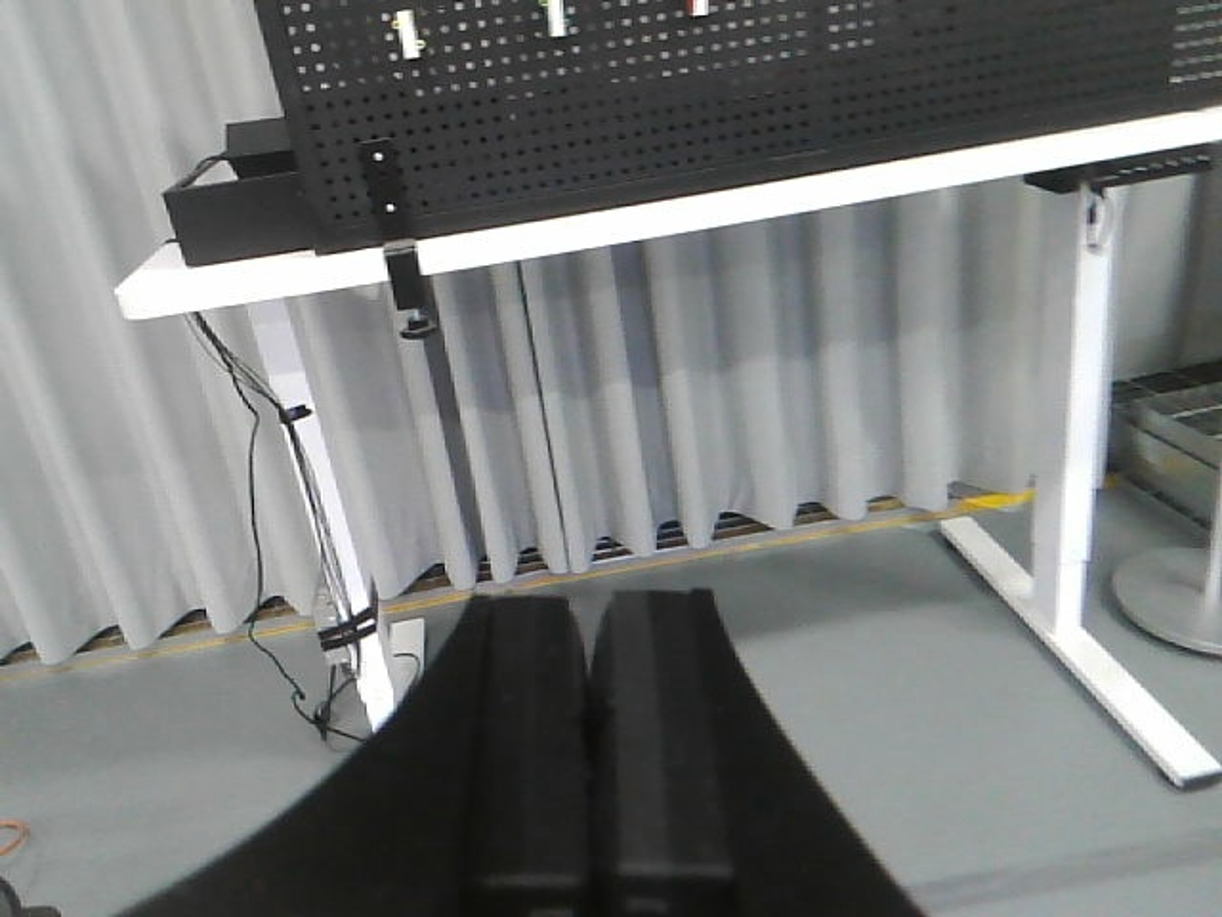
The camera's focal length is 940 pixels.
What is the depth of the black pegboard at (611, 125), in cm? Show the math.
Actual size: about 76.1 cm
Endpoints: (291, 125), (1087, 125)
Size in pixels = 1087 - 291 = 796 px
Depth = focal length * actual size / size in pixels = 940 * 76.1 / 796 = 89.9 cm
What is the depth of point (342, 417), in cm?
168.1
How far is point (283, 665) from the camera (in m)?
1.700
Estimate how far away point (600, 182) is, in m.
0.891
